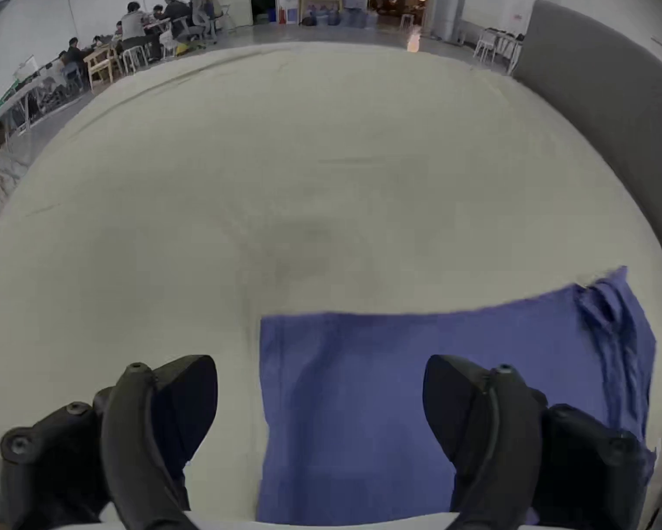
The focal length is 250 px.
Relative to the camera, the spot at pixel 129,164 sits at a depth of 28 cm.
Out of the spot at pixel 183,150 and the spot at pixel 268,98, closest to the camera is the spot at pixel 183,150.
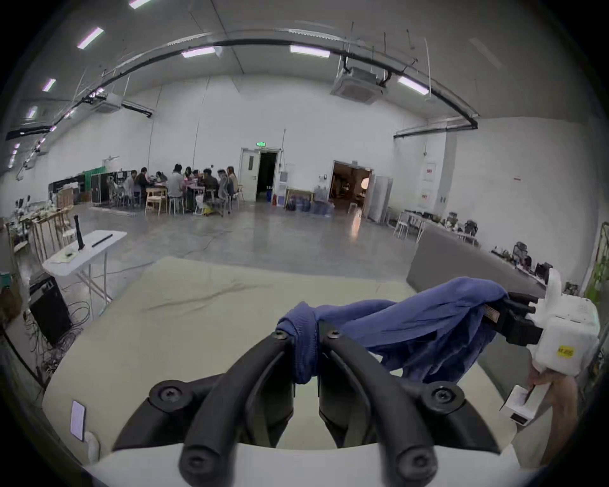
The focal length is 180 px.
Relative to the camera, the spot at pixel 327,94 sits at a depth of 528 cm.
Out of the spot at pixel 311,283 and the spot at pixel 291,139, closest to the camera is the spot at pixel 311,283.
